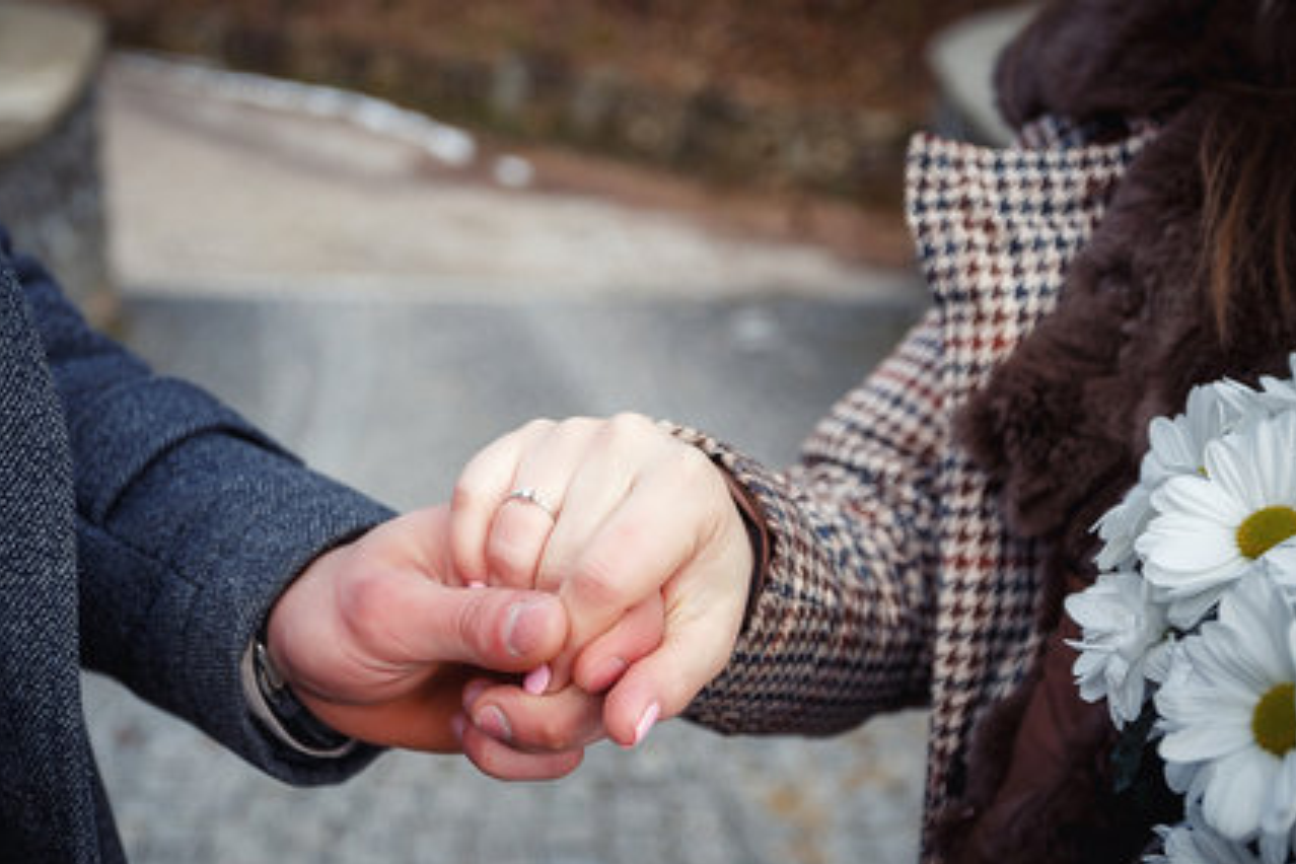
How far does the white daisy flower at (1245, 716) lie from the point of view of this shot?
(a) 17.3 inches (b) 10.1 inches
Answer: (a)
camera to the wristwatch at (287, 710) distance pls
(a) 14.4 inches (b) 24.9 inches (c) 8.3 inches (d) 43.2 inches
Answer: (b)
